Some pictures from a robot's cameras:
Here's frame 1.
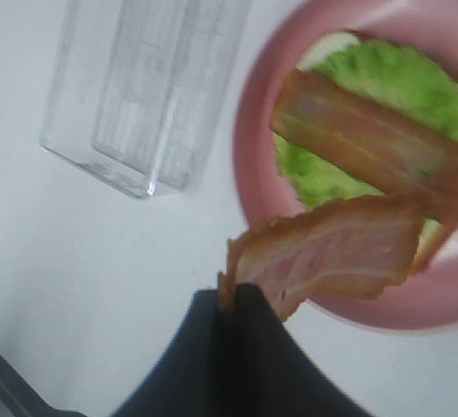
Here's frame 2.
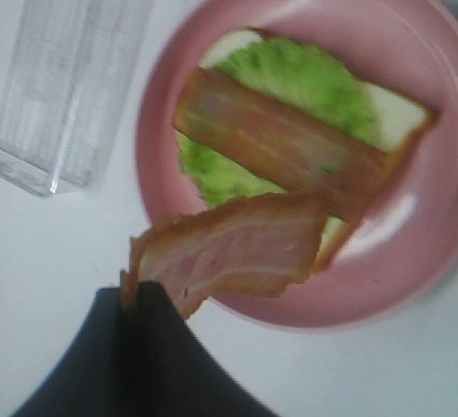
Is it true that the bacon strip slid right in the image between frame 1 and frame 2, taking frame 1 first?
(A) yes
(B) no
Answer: (B)
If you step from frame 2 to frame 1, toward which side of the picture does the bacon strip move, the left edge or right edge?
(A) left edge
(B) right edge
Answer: (B)
